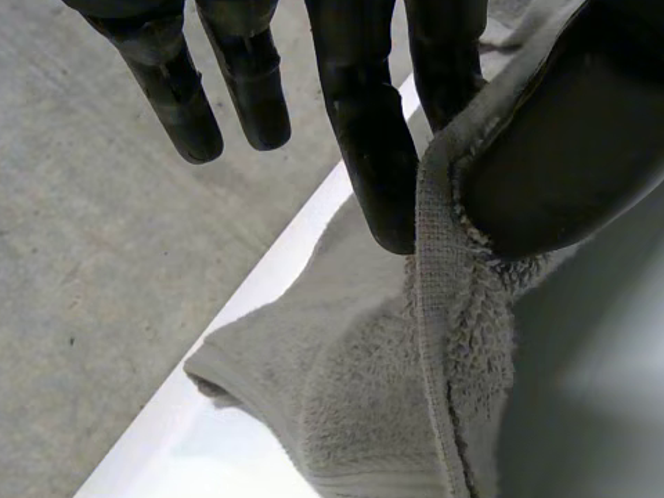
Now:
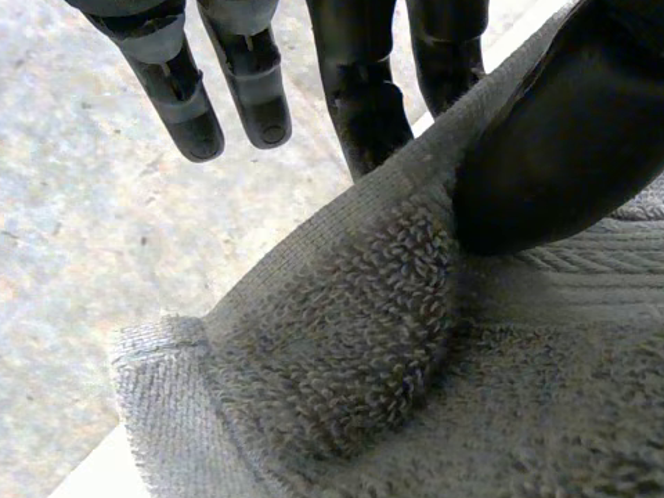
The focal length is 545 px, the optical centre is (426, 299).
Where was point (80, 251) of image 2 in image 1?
[14, 359]
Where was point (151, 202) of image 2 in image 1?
[73, 306]
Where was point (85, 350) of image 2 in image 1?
[29, 443]
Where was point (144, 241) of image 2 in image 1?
[72, 341]
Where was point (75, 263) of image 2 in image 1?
[11, 371]
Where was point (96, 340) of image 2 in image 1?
[38, 433]
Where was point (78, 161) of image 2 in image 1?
[1, 283]
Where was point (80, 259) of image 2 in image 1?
[15, 366]
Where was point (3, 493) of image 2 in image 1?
out of view
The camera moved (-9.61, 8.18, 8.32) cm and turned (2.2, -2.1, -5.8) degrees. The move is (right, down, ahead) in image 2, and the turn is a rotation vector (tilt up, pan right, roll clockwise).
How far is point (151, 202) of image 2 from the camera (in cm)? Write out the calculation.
Same point in image 1: (73, 306)
Lens distortion: small
Corrected for the turn = (73, 306) rotated by (-2.2, 2.1, 5.8) degrees = (101, 293)
Disparity in y = 293 − 202 = 91 px
Pixels from centre = 293 − 299 = -6 px
Depth = (focal length × move down − pixels from centre × move ahead) ÷ disparity = (545 × 8.18 − (-6) × 8.32) ÷ 91 = (4458.1 − (-49.92)) ÷ 91 = 4508.02 ÷ 91 = 49.5 cm
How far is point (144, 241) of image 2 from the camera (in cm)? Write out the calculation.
Same point in image 1: (72, 341)
Lens distortion: small
Corrected for the turn = (72, 341) rotated by (-2.2, 2.1, 5.8) degrees = (96, 327)
Disparity in y = 327 − 241 = 86 px
Pixels from centre = 327 − 299 = 28 px
Depth = (focal length × move down − pixels from centre × move ahead) ÷ disparity = (545 × 8.18 − 28 × 8.32) ÷ 86 = (4458.1 − 232.96) ÷ 86 = 4225.14 ÷ 86 = 49.1 cm
